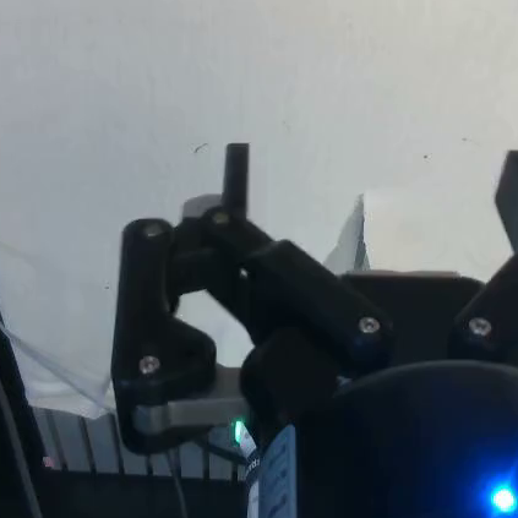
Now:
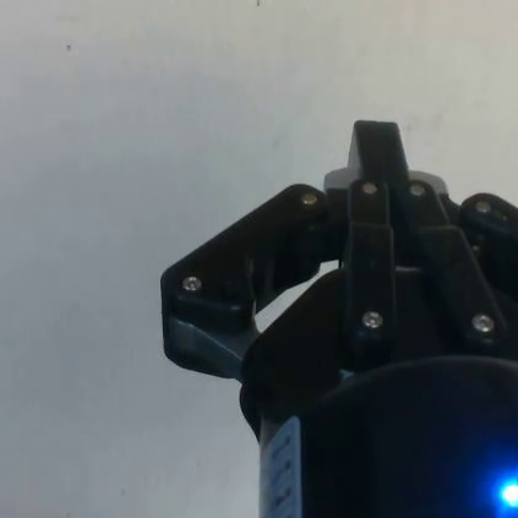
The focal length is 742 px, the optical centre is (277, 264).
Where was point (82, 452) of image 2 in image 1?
[121, 238]
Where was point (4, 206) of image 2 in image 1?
[57, 22]
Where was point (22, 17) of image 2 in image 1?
out of view
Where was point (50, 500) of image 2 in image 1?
[93, 277]
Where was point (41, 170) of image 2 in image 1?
out of view
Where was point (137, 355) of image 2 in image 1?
[170, 159]
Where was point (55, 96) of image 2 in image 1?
out of view
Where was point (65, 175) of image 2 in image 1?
out of view
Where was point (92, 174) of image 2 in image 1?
out of view
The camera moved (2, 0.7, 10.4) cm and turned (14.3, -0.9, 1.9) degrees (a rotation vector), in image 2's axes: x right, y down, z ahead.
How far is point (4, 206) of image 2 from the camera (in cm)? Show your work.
Same point in image 1: (57, 22)
Lens distortion: small
Without the rotation = (57, 22) rotated by (-14.3, 0.9, -1.9) degrees = (75, 223)
Parallax in x = 75 - 4 = 71 px
Pixels from centre = 75 - 277 = -202 px
Depth = (focal length * move right - pixels from centre * move ahead) / parallax = (742 * 2 - (-202) * 10.4) / 71 = (1484 - (-2100.8)) / 71 = 3584.8 / 71 = 50.5 cm
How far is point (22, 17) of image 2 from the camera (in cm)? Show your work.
Same point in image 1: out of view, so can't triangulate
Estimated depth ≈ 44.2 cm
